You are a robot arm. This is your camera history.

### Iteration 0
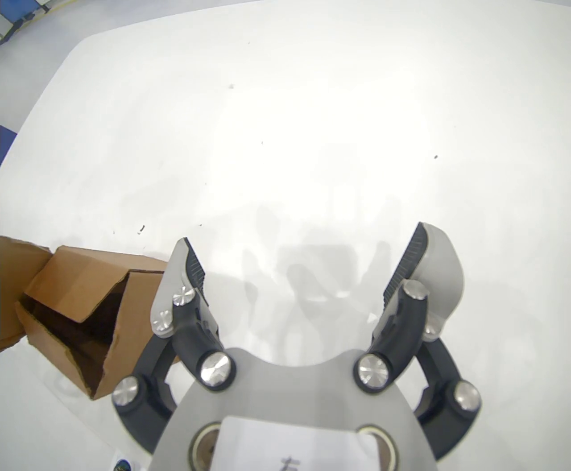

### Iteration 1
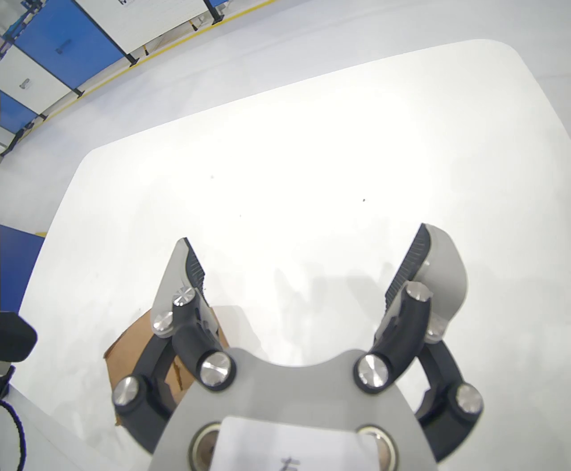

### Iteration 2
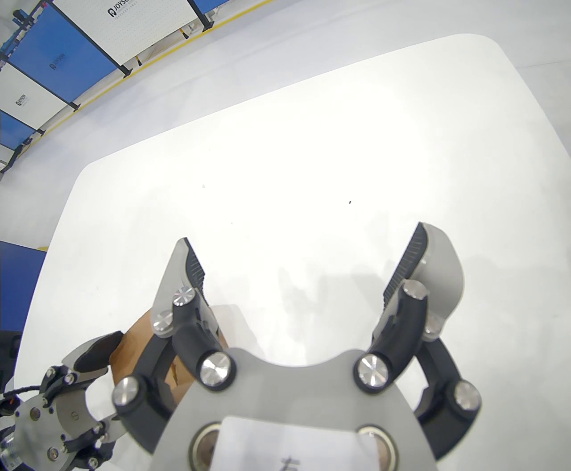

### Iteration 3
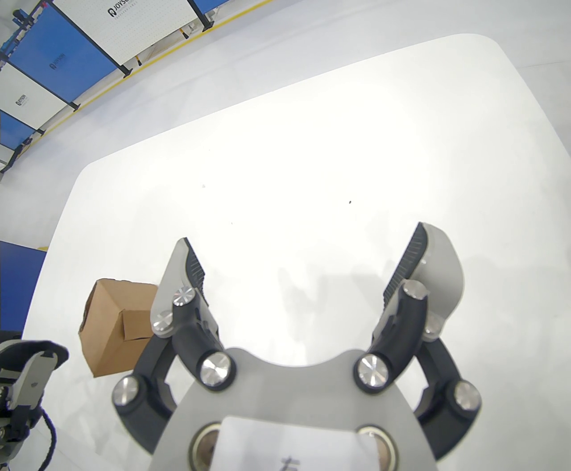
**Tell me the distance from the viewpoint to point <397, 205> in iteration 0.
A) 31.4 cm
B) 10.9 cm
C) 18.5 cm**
C) 18.5 cm

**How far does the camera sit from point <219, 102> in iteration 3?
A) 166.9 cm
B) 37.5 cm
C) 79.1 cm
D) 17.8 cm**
A) 166.9 cm

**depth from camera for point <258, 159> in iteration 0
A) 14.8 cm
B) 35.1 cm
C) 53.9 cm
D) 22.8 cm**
D) 22.8 cm

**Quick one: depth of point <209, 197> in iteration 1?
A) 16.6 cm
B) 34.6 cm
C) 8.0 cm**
B) 34.6 cm

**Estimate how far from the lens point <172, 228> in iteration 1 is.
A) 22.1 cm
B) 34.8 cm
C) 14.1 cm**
B) 34.8 cm

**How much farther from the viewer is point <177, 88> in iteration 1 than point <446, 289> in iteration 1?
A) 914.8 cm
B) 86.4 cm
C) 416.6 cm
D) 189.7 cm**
D) 189.7 cm

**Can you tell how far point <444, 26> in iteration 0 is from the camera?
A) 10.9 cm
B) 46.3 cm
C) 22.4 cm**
C) 22.4 cm

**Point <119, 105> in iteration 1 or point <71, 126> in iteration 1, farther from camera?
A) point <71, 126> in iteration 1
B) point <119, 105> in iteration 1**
A) point <71, 126> in iteration 1

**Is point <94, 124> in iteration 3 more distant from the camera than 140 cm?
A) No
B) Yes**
B) Yes

